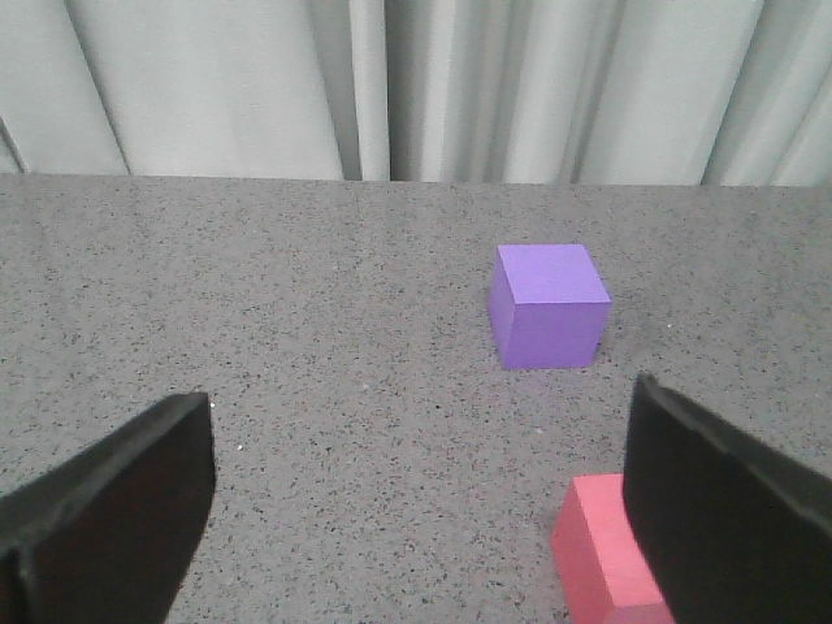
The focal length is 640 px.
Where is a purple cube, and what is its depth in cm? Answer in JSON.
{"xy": [550, 304], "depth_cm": 39.3}
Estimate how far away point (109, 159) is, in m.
0.584
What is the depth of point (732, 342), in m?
0.458
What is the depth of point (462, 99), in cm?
58.3
